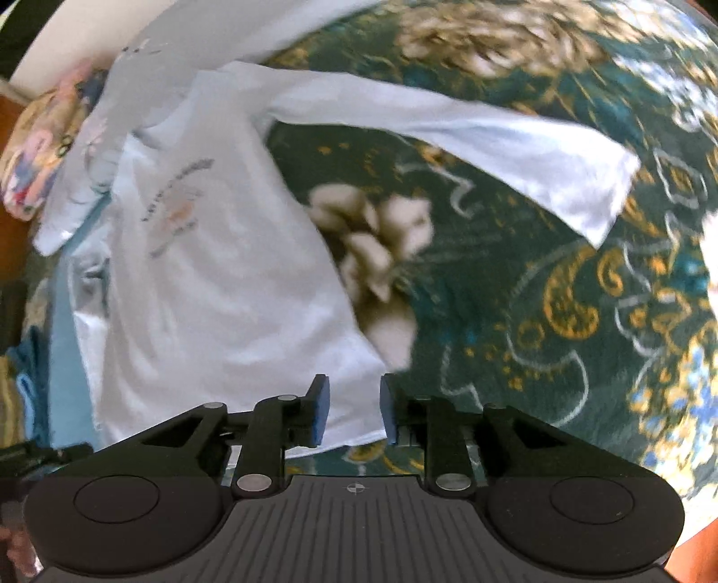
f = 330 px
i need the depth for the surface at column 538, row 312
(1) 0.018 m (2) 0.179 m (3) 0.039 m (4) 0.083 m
2
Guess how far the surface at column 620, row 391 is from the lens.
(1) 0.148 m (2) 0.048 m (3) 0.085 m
1
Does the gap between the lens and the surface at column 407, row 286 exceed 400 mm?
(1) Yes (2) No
2
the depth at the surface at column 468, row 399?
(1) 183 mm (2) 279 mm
1
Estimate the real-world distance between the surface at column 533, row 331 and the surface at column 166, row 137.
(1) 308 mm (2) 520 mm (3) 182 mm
2
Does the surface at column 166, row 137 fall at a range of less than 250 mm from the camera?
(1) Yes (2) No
2
